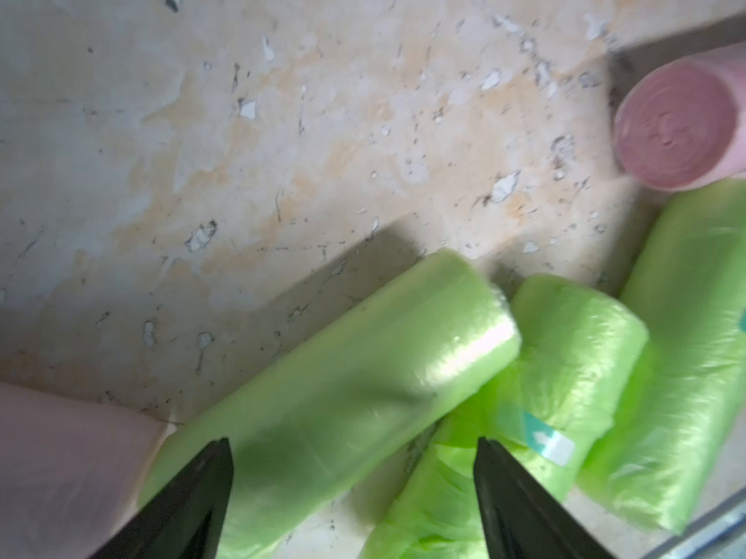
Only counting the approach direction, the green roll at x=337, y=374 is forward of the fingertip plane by 2 centimeters.
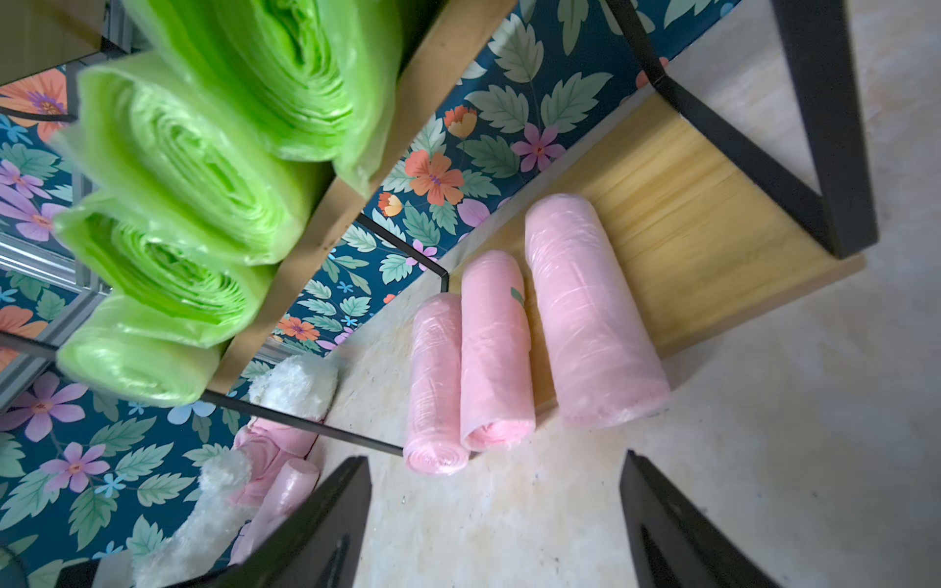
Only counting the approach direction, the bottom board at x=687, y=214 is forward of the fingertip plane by 13 centimeters.
